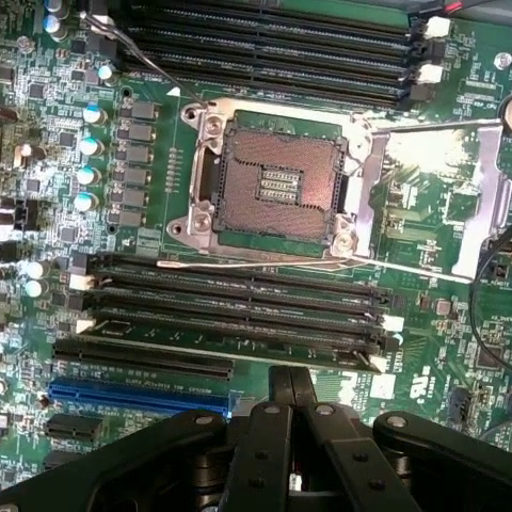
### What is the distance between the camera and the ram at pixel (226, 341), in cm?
20.0 centimetres.

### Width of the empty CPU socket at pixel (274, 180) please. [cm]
5.8 centimetres.

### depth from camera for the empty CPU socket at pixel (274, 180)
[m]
0.205 metres.

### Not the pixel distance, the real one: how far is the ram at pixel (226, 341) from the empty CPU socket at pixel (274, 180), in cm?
8.1 centimetres.

